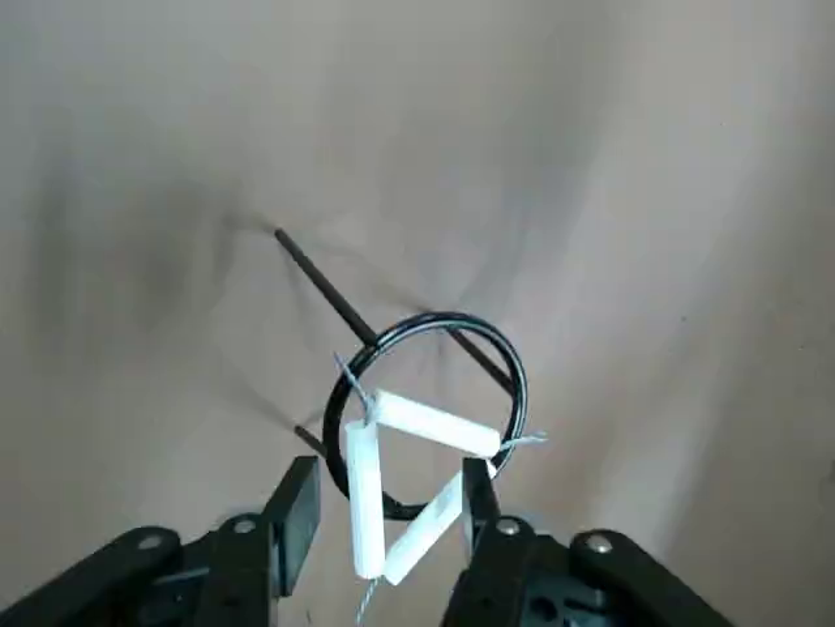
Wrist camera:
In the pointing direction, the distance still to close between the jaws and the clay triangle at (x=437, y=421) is 1.5 centimeters.
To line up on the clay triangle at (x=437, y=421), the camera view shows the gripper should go up.
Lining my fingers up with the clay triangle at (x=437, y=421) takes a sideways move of 1.4 centimeters to the right.
